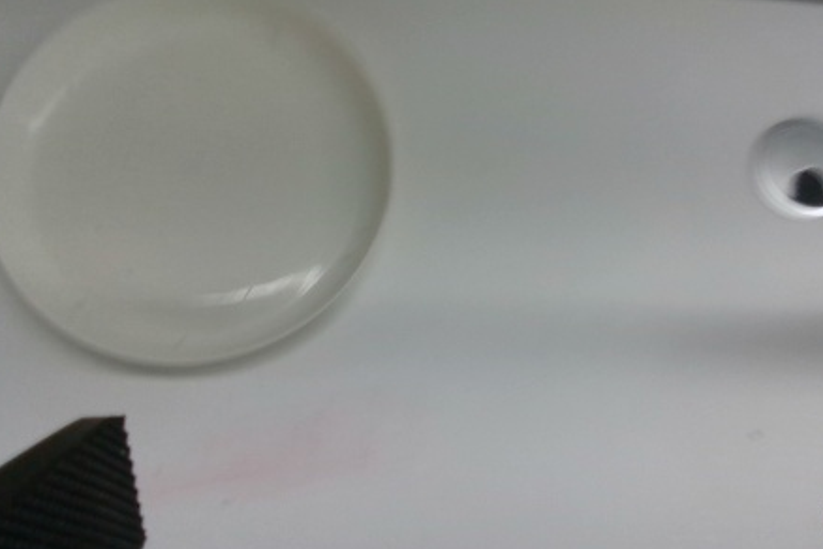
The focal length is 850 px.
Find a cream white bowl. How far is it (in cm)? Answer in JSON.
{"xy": [190, 170], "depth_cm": 41.7}
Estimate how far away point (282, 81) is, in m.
0.435
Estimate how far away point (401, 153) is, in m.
0.432
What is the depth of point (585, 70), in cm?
45.8
